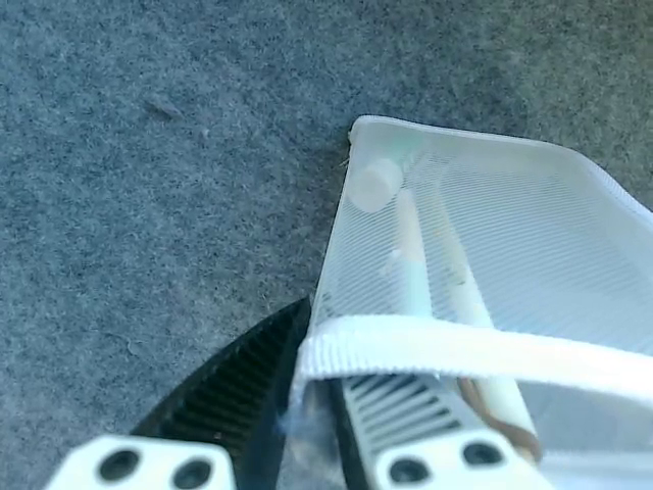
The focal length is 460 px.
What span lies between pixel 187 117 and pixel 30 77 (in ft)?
0.283

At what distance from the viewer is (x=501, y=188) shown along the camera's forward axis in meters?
0.277

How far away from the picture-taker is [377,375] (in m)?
0.103

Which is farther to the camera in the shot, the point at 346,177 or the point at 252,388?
the point at 346,177

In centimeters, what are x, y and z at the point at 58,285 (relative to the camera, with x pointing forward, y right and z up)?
(26.1, -14.9, -2.4)

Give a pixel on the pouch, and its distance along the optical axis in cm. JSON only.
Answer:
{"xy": [541, 234], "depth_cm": 27.6}

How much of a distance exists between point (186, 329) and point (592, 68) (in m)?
0.302

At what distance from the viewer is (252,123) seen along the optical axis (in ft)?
0.889

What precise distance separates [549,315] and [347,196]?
0.137 m

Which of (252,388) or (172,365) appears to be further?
(172,365)

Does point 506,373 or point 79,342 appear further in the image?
point 79,342

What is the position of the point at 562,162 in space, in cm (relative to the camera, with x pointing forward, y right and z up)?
(28.5, 14.7, 4.9)

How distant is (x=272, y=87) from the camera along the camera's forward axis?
0.891 feet

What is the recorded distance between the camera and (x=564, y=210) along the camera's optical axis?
28.0 cm

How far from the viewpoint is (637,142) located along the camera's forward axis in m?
0.303

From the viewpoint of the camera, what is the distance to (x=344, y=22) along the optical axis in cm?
27.6

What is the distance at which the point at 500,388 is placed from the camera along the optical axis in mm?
115

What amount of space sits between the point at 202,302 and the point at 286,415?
17.4cm
